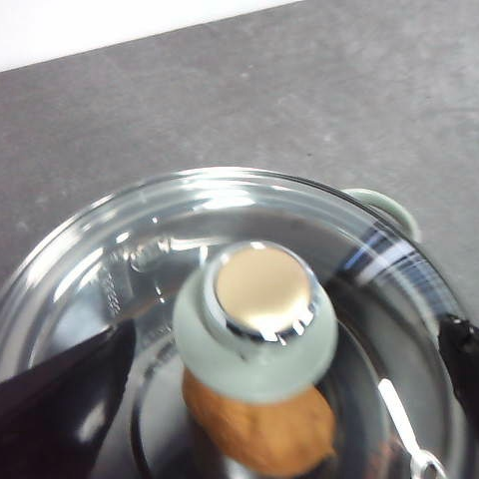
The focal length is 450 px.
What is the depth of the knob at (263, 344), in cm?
18.4
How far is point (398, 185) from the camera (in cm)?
51.1
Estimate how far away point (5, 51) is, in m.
0.527
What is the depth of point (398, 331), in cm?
28.8
